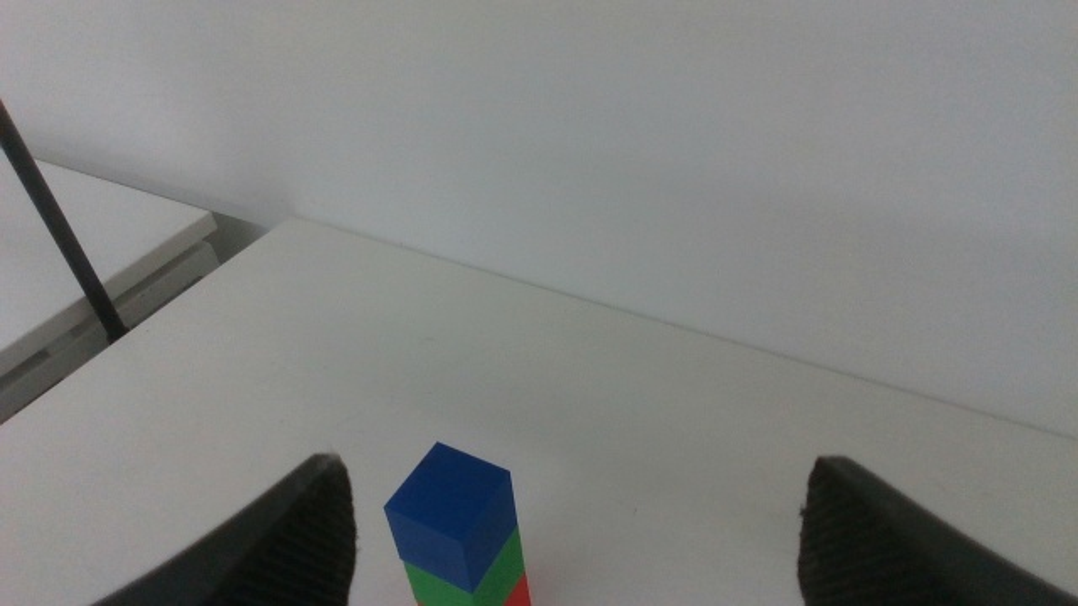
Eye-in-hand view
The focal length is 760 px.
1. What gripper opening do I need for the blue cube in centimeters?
6.3 centimetres.
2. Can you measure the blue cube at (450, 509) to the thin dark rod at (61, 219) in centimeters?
58.6 centimetres.
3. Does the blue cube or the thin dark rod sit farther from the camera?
The thin dark rod.
